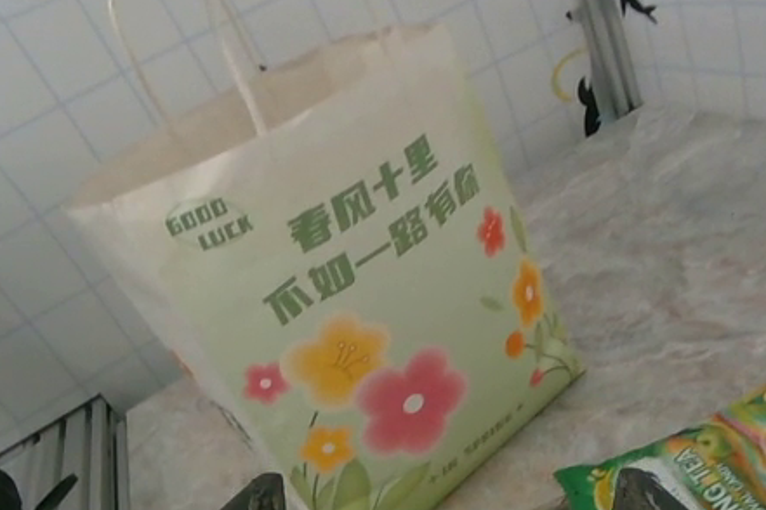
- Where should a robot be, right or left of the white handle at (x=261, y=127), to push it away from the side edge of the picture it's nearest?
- Left.
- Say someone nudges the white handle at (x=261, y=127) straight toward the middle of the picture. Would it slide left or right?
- Right.
